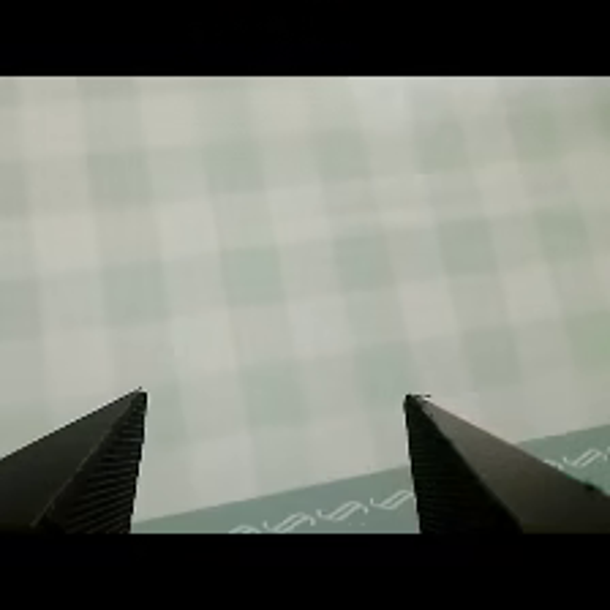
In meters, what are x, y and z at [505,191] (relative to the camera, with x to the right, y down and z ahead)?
(0.162, -0.091, 0.479)

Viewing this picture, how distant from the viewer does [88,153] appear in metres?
0.43

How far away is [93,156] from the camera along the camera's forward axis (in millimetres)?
435

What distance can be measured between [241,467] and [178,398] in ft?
0.19

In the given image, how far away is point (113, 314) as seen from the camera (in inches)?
16.26

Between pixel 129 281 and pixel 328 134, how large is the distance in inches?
6.90

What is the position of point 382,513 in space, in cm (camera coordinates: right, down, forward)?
(6.2, 12.4, 41.0)

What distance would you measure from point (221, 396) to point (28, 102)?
0.24 meters

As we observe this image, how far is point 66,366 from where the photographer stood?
401mm

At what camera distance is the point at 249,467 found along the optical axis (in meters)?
0.40

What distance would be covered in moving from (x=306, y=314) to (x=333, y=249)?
0.166ft

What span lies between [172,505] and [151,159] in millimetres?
226

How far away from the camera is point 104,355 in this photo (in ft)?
1.33

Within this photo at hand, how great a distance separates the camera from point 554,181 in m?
0.49

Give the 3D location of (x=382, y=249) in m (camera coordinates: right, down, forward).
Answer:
(0.068, -0.046, 0.453)

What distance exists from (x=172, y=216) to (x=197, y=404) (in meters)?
0.13

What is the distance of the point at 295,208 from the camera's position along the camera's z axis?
44.9 centimetres

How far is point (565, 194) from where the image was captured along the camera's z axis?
48.7cm
